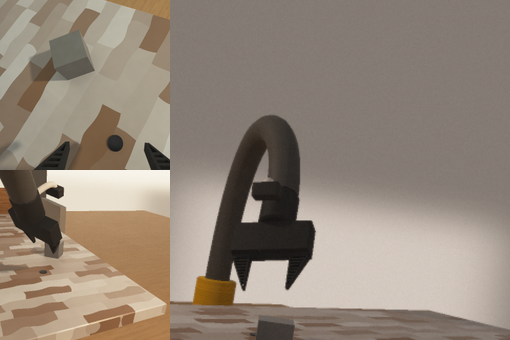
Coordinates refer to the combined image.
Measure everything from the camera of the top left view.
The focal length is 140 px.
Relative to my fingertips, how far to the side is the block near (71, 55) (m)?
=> 0.044 m left
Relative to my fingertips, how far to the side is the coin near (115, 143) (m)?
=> 0.014 m right
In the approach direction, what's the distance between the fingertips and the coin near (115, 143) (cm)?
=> ~5.3 cm
